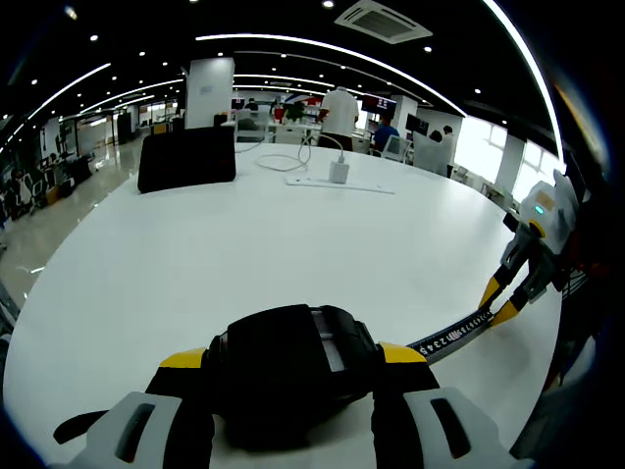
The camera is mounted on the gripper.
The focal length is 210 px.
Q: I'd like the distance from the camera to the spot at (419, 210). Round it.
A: approximately 47 cm
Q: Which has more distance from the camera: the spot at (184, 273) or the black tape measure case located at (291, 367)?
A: the spot at (184, 273)
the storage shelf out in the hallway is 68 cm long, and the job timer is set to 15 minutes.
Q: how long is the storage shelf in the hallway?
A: the storage shelf is 68 cm long.
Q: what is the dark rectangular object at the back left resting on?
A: the white table
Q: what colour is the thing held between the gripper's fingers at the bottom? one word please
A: black
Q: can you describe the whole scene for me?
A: it's a big open office with a dark ceiling and long strip lights, and a few people are in the background. up close there's a white table with a gripper holding a tape measure, and another gripper on the right is at the end of the pulled-out tape. a white adapter with a cable and a dark rectangular object sit further back.
